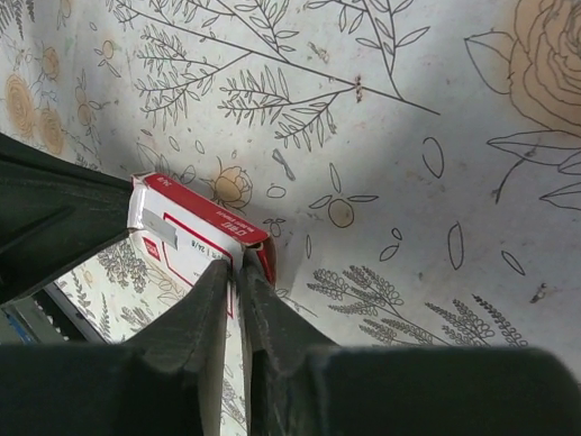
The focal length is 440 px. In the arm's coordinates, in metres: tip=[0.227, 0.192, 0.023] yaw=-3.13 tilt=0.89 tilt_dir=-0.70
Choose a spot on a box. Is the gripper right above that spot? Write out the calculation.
Box: at (180, 230)
Where the gripper would land: (271, 253)
Gap right in the picture ≈ -0.027 m
Gap up in the picture ≈ 0.007 m
Picture right, in the arm's axes = (cos(yaw), sin(yaw)) = (cos(-3.13), sin(-3.13)) = (-1.000, -0.012)
Picture up, in the arm's axes = (-sin(yaw), cos(yaw)) = (0.012, -1.000)
Move = gap right · picture right + gap up · picture up = -0.027 · (-1.000, -0.012) + 0.007 · (0.012, -1.000) = (0.027, -0.007) m
New position = tip + move = (0.227, 0.192) + (0.027, -0.007) = (0.254, 0.185) m
Length of the move = √(0.027² + (-0.007)²) = 0.028 m
Lined up (within 0.02 m)? 0.028 ≥ 0.02, so no
